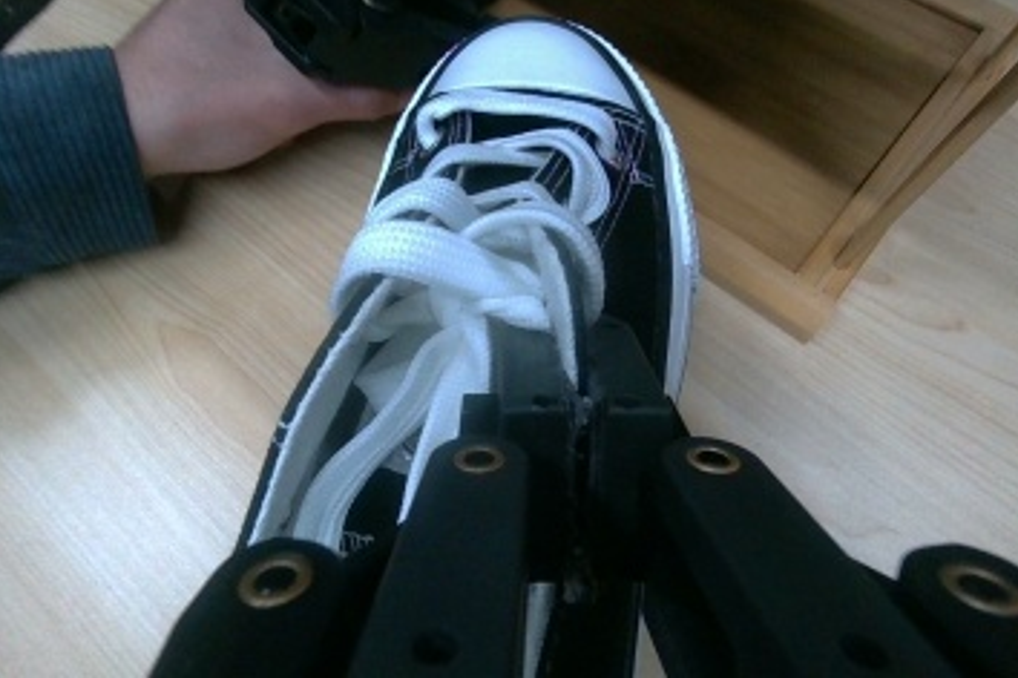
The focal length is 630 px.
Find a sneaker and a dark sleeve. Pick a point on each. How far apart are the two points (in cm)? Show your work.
Sneaker: at (530, 231), depth ≈ 11.7 cm
Dark sleeve: at (15, 188), depth ≈ 22.0 cm
Gap across the image ≈ 18.0 cm
Depth gap = 22.0 - 11.7 = 10.3 cm
Straight-line distance = sqrt(gap across the image^2 + depth gap^2) = sqrt(18.0^2 + 10.3^2) = 20.7 cm
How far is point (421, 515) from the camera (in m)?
0.064
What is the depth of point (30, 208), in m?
0.228
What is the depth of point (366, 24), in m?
0.219
